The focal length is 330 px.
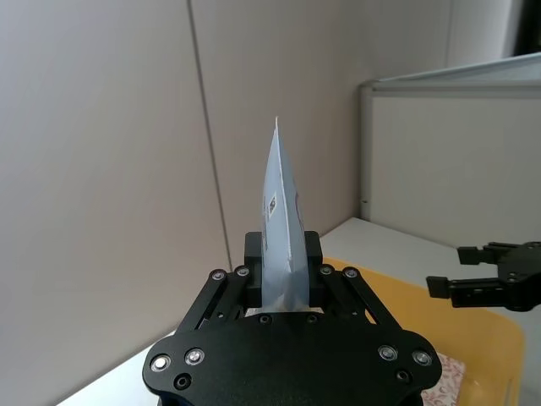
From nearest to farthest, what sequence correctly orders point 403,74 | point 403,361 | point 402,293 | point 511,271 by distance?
point 403,361 → point 511,271 → point 402,293 → point 403,74

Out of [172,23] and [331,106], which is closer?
[172,23]

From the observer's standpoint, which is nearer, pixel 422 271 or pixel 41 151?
pixel 41 151

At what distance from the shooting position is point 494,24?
1249 mm

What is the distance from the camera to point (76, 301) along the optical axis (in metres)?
0.47

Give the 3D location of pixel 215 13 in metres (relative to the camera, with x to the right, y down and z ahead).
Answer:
(-0.078, -0.272, 0.472)

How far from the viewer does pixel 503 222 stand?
66.6 centimetres

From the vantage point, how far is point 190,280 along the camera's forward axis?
628 millimetres

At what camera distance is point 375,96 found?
2.508 feet

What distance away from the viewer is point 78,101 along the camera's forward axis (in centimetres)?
38.9

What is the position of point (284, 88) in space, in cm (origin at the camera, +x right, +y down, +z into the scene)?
(2.8, -21.3, 61.2)

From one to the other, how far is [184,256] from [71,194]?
22.9cm

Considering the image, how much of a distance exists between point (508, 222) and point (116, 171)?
0.72 m

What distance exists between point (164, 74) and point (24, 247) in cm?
28.0

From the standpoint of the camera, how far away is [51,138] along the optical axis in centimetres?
38.2

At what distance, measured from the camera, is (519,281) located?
23.9cm

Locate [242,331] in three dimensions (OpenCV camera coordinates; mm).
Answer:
(-9, 44, 115)

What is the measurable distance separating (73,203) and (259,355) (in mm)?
407

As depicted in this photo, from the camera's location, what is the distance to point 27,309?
422 millimetres

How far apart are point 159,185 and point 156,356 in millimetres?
425

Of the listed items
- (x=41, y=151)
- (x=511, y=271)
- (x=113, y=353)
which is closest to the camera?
(x=511, y=271)

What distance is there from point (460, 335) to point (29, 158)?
565 mm
